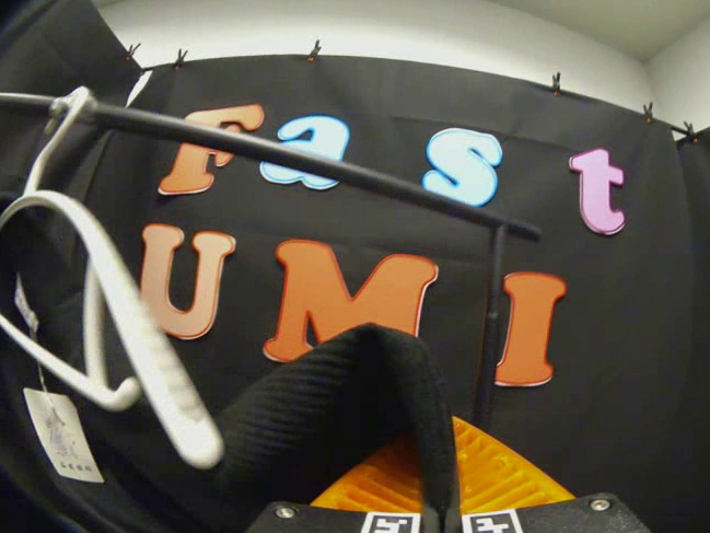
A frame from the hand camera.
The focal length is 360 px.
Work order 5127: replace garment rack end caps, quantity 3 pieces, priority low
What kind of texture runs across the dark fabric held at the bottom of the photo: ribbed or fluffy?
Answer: Ribbed
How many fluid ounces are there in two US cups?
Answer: Two US cups equal 16 US fluid ounces.
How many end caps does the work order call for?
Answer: 3 pieces
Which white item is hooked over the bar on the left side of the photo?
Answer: Hanger
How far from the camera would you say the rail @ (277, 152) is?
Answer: 23.2cm.
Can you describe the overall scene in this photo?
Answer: A gripper with orange fingers holds a piece of dark fabric near a black metal rack with white hangers on it. Behind the rack, colourful cut-out letters are fixed to a black cloth backdrop, with a pale wall and ceiling above.
